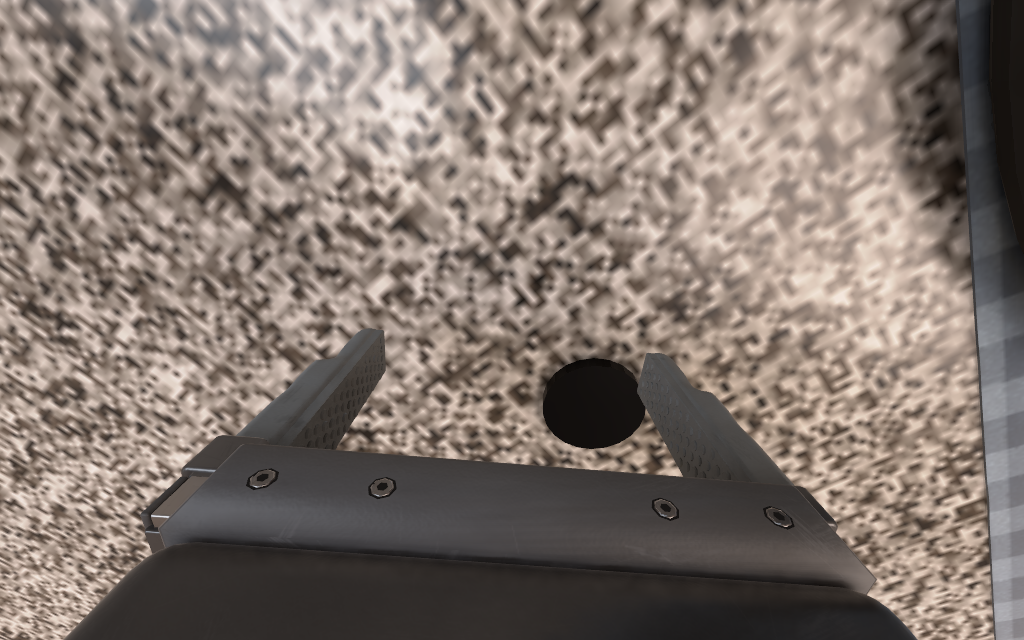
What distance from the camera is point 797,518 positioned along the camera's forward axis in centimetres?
6.8

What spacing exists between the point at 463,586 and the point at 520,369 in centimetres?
15.7

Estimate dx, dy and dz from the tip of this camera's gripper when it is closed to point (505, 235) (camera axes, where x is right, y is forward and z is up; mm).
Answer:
(-4, 14, 58)

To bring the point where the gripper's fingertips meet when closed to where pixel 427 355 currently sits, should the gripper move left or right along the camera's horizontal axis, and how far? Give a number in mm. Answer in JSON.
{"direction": "left", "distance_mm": 48}

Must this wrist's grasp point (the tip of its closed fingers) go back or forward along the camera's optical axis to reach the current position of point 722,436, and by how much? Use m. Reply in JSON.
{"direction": "back", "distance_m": 0.054}

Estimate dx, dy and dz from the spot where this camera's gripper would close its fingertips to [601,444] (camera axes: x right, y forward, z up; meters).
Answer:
(0.050, 0.053, -0.054)

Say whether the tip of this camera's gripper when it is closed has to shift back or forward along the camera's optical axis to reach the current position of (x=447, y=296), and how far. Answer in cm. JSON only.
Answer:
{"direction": "forward", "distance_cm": 2.9}

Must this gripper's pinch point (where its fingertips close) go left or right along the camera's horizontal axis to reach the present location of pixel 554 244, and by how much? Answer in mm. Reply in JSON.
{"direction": "right", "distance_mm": 19}

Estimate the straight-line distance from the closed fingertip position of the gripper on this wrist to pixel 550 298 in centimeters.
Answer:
4.3

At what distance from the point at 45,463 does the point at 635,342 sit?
15.97 inches

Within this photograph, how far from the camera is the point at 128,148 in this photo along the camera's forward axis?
0.561 ft

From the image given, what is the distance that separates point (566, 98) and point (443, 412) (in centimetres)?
17.3

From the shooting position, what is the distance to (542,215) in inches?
6.79

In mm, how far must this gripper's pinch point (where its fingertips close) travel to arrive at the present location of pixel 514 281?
44

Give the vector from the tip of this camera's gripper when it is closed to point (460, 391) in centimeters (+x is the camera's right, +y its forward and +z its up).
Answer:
(-3.1, 5.3, -2.3)

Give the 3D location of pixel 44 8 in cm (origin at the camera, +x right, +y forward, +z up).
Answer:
(-18.8, 15.1, 12.5)

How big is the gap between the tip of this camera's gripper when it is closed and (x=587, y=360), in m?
0.055

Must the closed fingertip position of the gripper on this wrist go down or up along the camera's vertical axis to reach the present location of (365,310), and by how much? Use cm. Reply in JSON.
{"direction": "up", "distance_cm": 2.3}

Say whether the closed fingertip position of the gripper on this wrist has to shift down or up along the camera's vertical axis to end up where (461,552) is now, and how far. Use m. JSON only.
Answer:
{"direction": "down", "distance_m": 0.017}

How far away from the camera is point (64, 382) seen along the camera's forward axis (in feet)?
0.757
